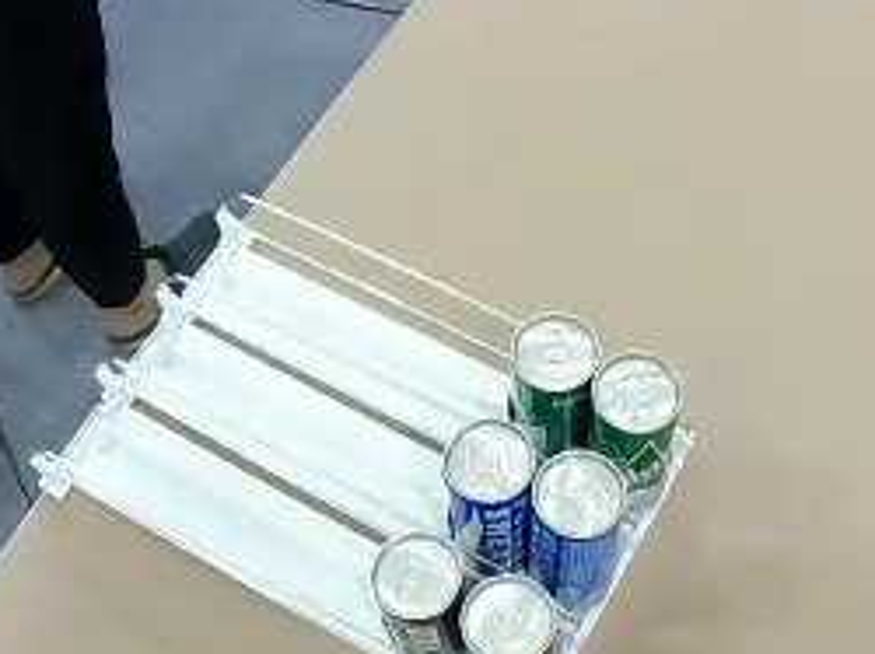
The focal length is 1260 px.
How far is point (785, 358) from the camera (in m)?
0.86
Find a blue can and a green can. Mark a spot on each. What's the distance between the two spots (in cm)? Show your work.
Blue can: pixel (575, 484), depth ≈ 68.0 cm
Green can: pixel (638, 393), depth ≈ 70.4 cm
Gap in the image plane ≈ 6.3 cm
Depth gap = 70.4 − 68.0 = 2.4 cm
Total distance = √(gap in the image plane² + depth gap²) = √(6.3² + 2.4²) = 6.7 cm
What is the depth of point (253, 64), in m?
2.20
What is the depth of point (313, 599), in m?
0.81
